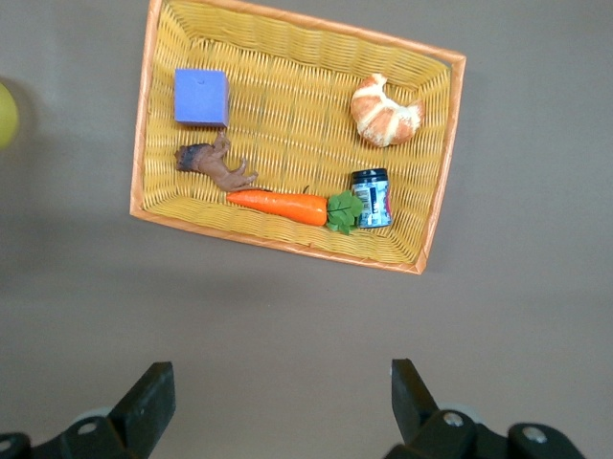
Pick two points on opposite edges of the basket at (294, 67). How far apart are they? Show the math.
True size ≈ 39.4 cm
Edge pixels: (139, 101), (449, 164)
Size in pixels = √((449 - 139)² + (164 - 101)²) = 316 px
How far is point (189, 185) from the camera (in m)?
0.523
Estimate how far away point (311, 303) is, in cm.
55.4
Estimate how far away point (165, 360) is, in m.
0.555
